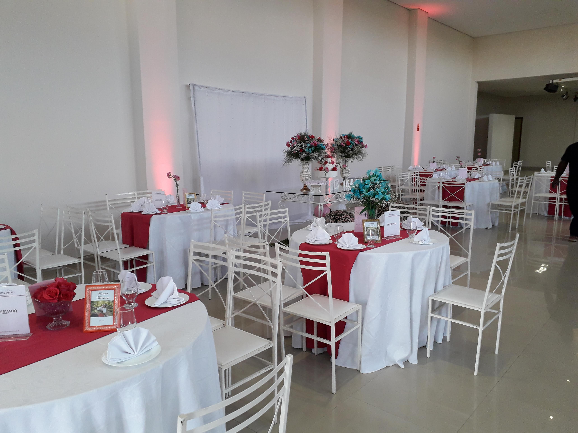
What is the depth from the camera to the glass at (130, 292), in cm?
202.6
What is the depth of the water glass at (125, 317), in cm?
166.4
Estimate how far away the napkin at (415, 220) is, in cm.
379.8
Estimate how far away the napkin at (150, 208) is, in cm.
458.6
